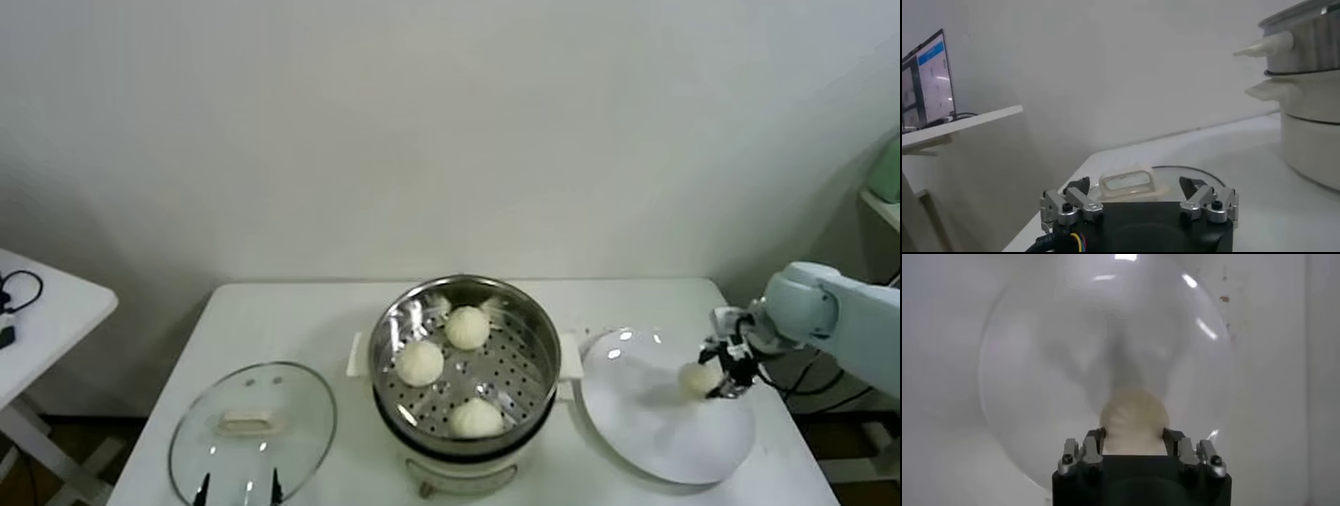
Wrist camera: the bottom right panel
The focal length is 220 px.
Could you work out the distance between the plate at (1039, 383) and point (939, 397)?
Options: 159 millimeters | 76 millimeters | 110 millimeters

110 millimeters

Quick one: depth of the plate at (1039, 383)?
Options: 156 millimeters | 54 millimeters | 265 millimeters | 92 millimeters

265 millimeters

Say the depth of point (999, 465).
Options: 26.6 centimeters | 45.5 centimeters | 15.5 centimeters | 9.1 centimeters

26.6 centimeters

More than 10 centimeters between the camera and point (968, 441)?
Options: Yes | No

Yes

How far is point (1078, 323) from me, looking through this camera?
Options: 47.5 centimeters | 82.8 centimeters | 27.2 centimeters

27.2 centimeters

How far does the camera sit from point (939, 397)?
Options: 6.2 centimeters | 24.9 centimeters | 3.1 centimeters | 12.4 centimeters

24.9 centimeters

